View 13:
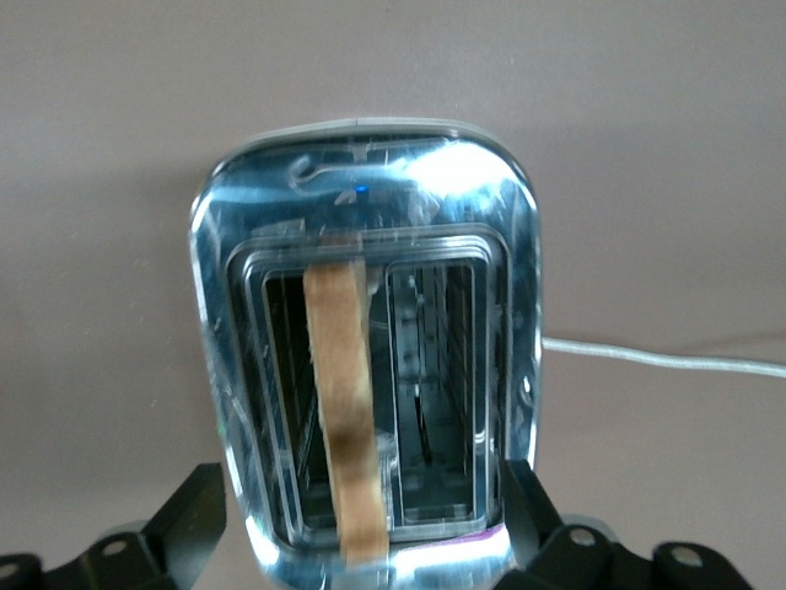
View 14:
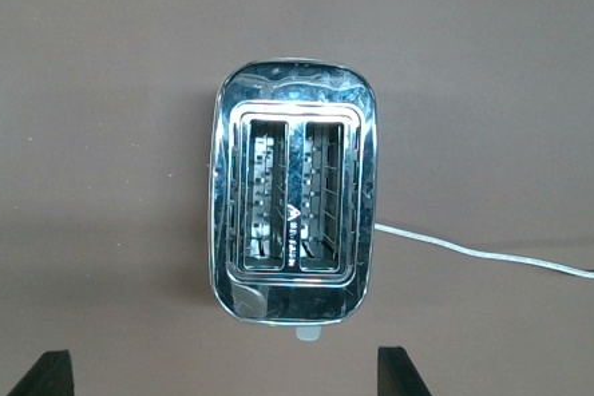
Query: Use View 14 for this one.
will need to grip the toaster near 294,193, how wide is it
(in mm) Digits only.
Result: 154
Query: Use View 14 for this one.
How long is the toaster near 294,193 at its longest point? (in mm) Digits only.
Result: 249
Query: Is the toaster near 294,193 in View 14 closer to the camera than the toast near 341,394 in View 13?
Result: No.
